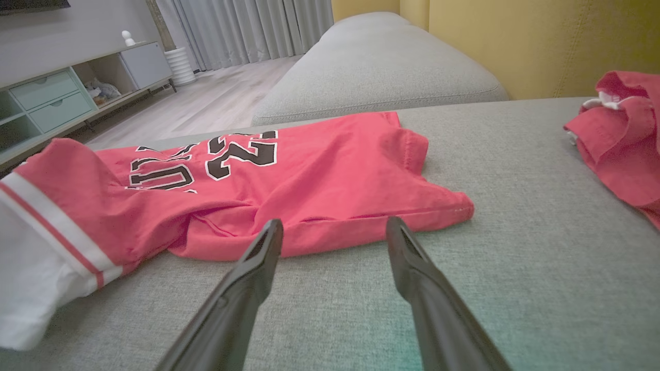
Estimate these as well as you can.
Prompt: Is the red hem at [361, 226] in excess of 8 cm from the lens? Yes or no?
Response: Yes

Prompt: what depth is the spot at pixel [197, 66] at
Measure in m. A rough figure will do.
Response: 3.52 m

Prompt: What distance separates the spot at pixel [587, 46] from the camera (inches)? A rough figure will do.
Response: 14 in

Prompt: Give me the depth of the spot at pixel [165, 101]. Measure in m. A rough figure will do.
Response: 2.43 m

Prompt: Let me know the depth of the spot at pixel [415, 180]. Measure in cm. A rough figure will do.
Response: 16 cm

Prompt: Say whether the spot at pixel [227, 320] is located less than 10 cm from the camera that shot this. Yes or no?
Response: Yes

